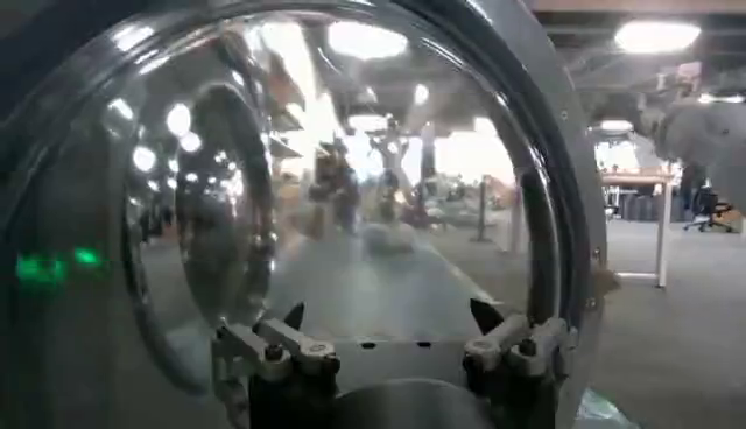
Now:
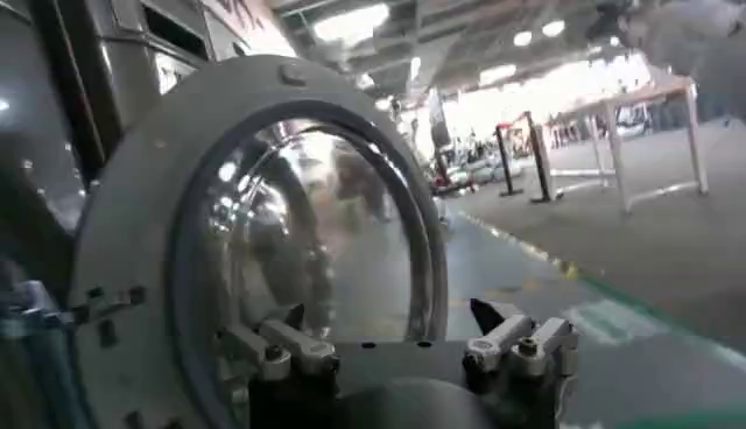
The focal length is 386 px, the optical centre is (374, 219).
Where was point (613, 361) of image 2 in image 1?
out of view
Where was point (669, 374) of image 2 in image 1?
out of view
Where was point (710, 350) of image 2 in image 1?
out of view
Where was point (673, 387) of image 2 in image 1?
out of view
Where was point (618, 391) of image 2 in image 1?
out of view
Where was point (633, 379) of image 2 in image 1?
out of view
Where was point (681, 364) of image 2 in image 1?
out of view
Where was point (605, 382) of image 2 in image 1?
out of view
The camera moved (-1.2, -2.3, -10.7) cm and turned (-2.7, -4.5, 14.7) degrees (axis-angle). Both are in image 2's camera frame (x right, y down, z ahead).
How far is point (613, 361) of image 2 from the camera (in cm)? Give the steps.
In image 1: out of view, so can't triangulate
Depth ≈ 104.1 cm
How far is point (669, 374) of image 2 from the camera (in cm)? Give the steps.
In image 1: out of view, so can't triangulate
Depth ≈ 93.3 cm
